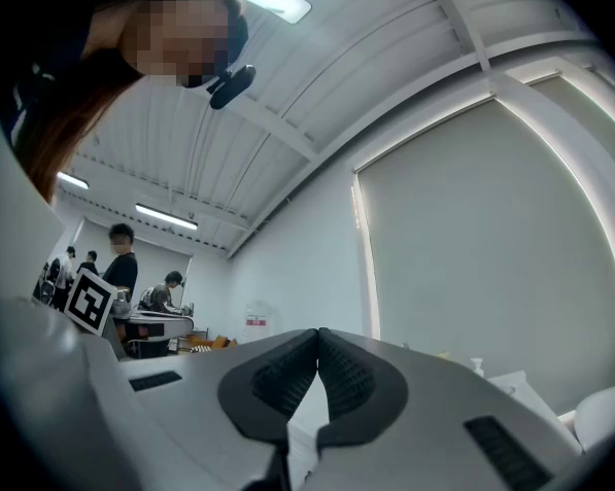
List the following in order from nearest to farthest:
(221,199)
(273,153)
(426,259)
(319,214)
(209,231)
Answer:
(426,259)
(319,214)
(273,153)
(221,199)
(209,231)

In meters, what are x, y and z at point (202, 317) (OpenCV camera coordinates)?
(-2.855, 1.913, 3.549)

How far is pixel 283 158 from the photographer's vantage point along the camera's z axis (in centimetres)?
187.2

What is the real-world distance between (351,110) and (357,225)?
4.062 ft

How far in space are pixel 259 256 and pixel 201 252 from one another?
9.027 ft

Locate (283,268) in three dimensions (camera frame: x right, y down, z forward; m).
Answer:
(-0.284, 0.270, 1.838)

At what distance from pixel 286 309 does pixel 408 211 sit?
1.420 m

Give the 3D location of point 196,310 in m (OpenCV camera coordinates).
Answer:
(-3.014, 1.714, 3.532)

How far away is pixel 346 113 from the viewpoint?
52.17 inches

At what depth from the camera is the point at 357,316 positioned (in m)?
0.892

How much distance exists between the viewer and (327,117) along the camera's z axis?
139.2 centimetres

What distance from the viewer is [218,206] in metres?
2.763

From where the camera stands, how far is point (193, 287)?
3717 millimetres

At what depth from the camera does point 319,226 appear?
1528 millimetres

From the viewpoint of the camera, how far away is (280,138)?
57.64 inches

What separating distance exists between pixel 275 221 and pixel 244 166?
988mm

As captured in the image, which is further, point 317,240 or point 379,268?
point 317,240

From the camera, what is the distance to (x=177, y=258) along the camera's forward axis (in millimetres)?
3804

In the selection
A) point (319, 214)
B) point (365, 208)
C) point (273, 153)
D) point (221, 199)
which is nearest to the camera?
point (365, 208)

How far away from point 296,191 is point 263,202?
0.706 metres

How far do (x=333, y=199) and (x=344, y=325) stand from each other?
1.140 metres

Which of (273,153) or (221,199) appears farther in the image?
(221,199)

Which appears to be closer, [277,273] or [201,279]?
[277,273]
